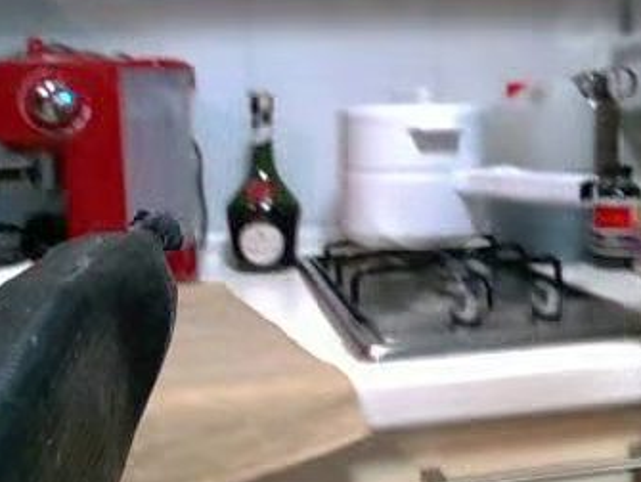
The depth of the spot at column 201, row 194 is 1082mm.
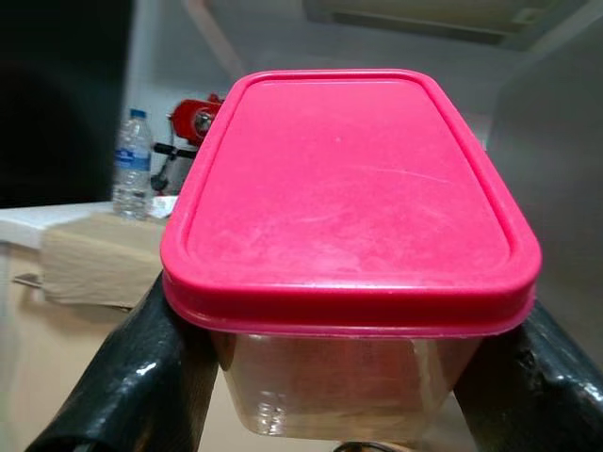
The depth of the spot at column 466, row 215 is 65mm.
